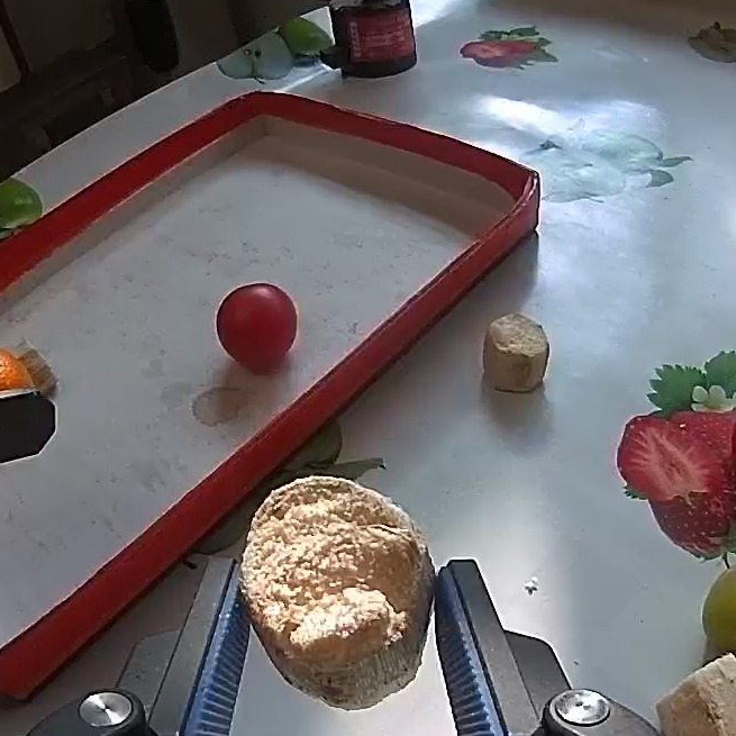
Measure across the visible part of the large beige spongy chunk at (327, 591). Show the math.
Physical size: about 3.2 cm
Endpoints: (240, 578), (429, 607)
Size in the image = sqrt((429 - 240)^2 + (607 - 578)^2) = 191 px
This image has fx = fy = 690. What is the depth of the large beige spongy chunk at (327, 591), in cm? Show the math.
Depth = focal length * physical size / size in the image = 690 * 3.2 / 191 = 11.6 cm
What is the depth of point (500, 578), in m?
0.205
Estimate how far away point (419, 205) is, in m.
0.335
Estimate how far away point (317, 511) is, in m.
0.117
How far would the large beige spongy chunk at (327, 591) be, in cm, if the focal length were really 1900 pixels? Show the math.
Depth = focal length * physical size / size in the image = 1900 * 3.2 / 191 = 31.8 cm
